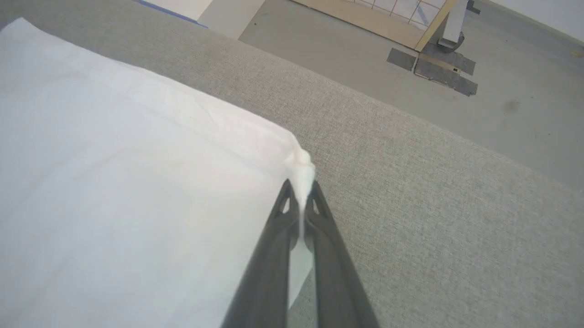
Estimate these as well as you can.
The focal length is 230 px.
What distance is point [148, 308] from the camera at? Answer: Close to 131mm.
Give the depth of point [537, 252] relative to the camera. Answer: That's 149mm.
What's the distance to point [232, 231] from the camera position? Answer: That's 146mm.
